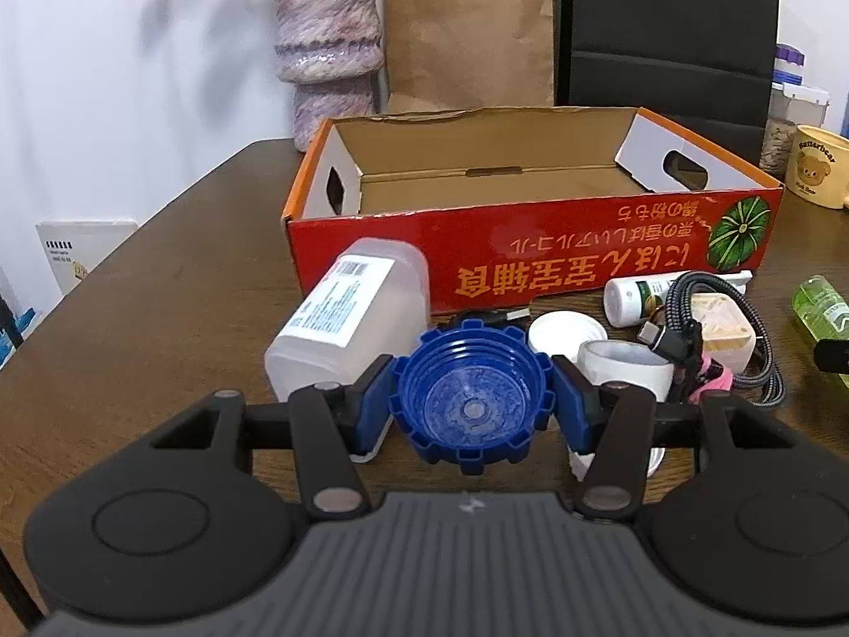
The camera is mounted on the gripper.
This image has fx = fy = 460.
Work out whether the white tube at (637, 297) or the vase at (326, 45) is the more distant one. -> The vase is farther.
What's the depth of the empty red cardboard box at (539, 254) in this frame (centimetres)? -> 26 centimetres.
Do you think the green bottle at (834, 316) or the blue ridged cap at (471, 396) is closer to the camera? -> Should be the blue ridged cap.
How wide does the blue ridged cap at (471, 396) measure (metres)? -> That'd be about 0.05 metres.
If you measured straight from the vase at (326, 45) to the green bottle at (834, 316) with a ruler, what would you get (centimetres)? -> About 53 centimetres apart.
